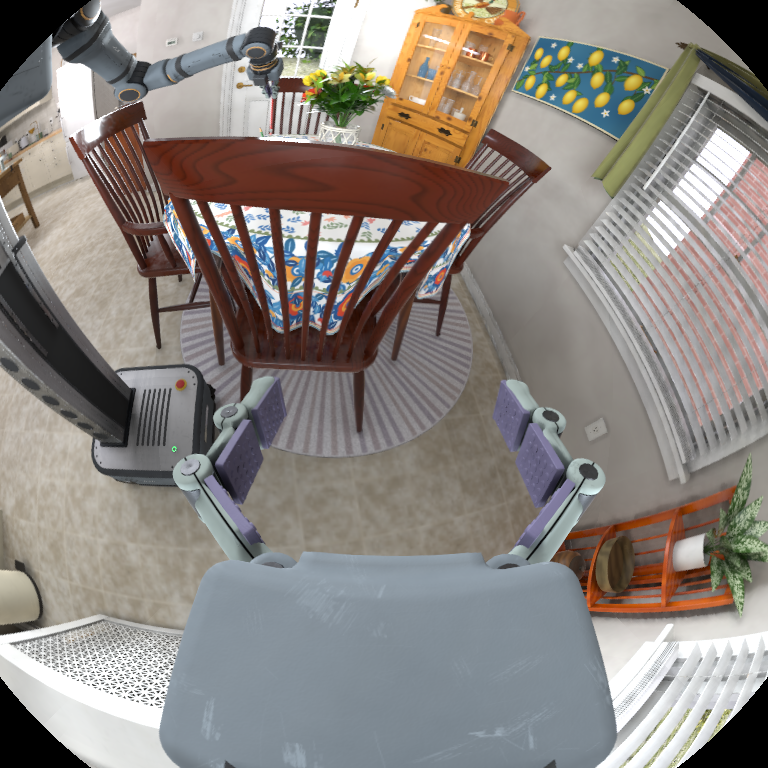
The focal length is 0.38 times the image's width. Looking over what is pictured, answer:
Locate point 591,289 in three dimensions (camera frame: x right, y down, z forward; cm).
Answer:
(90.0, -41.0, 99.4)

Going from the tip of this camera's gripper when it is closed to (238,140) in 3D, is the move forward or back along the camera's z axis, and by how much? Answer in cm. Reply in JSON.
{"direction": "forward", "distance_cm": 5.1}

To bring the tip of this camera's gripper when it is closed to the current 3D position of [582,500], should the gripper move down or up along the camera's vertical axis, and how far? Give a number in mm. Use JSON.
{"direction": "down", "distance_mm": 32}

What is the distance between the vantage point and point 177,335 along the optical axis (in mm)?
1180

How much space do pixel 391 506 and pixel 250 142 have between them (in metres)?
1.165

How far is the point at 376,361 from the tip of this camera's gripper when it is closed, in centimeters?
126.8

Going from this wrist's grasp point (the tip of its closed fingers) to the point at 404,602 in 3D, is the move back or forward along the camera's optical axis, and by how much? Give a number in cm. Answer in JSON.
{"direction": "back", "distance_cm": 10.1}

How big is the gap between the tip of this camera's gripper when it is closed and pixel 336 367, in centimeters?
67.6

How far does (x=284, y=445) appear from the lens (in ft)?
3.590

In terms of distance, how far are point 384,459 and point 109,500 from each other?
122.1cm

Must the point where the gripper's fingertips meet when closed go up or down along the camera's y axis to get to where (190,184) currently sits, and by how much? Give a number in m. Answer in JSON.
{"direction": "up", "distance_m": 0.248}

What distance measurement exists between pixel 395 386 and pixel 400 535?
668 mm

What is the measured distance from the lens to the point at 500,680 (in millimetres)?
25

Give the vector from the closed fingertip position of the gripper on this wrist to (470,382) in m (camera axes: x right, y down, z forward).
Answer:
(0.457, -0.014, 1.362)

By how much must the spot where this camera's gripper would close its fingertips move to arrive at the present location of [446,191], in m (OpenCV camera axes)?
(0.072, -0.238, 0.152)

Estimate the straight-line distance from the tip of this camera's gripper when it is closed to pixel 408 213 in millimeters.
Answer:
284

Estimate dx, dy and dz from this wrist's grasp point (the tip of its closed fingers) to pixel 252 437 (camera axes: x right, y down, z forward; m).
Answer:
(-0.055, 0.015, -0.034)

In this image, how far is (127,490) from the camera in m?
0.798

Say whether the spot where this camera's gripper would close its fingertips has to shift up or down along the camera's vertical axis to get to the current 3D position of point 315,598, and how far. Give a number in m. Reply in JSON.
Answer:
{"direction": "down", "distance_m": 0.029}

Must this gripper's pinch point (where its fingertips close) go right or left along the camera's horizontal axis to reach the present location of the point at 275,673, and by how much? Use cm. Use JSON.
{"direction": "left", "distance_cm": 1.9}
